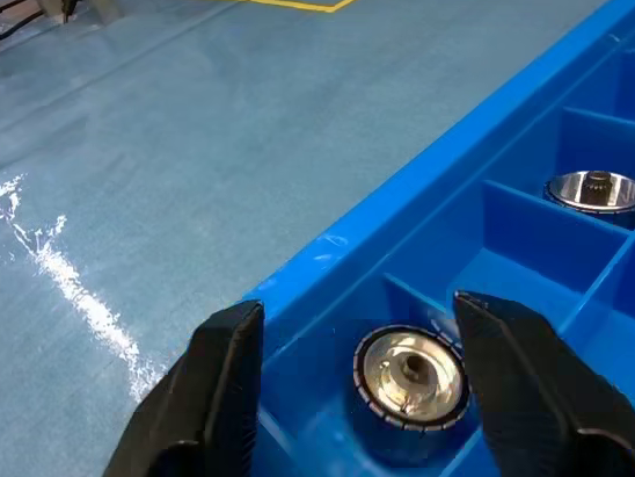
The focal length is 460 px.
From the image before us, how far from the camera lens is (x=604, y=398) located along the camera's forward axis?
0.064 meters

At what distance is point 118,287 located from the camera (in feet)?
0.814

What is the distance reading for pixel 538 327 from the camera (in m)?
0.078

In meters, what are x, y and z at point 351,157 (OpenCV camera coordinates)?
(0.022, -0.051, 0.292)

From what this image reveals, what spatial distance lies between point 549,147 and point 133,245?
0.227 meters

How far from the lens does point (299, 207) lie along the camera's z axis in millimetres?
264

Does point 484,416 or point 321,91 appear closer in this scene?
point 484,416

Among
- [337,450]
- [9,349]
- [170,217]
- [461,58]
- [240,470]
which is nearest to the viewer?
[240,470]

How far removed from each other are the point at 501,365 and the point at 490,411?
1.0 cm

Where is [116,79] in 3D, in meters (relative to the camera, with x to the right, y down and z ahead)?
(-0.216, -0.172, 0.493)

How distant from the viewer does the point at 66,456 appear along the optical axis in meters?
0.181

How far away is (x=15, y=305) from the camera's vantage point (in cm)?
25.6

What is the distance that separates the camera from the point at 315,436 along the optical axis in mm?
158

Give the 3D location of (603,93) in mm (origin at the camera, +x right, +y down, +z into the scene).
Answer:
(131, -66, 207)

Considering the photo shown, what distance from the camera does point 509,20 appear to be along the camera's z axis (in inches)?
15.55

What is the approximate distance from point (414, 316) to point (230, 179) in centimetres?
18.4

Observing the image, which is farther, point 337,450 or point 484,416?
point 337,450

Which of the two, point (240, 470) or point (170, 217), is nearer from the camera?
point (240, 470)

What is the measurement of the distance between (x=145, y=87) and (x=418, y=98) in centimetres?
28.2

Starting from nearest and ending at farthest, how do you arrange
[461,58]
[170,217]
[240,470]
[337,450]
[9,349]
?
[240,470] < [337,450] < [9,349] < [170,217] < [461,58]

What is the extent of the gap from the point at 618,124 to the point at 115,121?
1.259 ft

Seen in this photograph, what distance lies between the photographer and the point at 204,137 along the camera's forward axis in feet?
1.150
